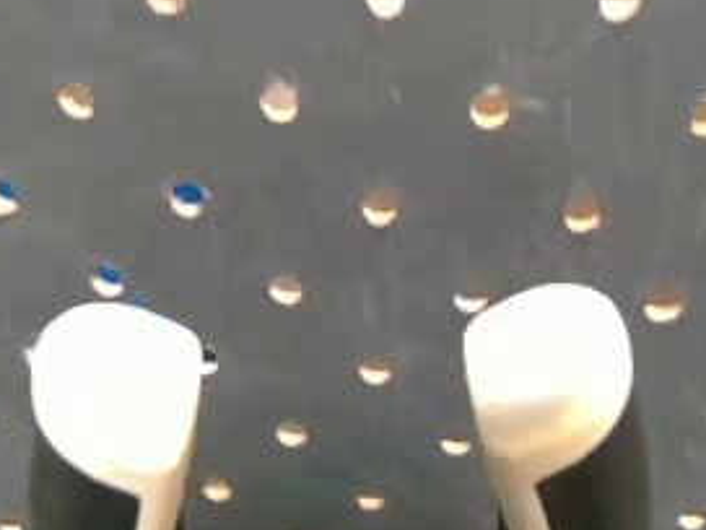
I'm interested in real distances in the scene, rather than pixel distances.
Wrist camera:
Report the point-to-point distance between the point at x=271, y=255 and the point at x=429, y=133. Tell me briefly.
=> I get 28 millimetres.
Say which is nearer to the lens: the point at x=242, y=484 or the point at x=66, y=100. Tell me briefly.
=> The nearer one is the point at x=66, y=100.
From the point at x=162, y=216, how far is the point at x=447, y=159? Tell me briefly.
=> Somewhere around 40 millimetres.
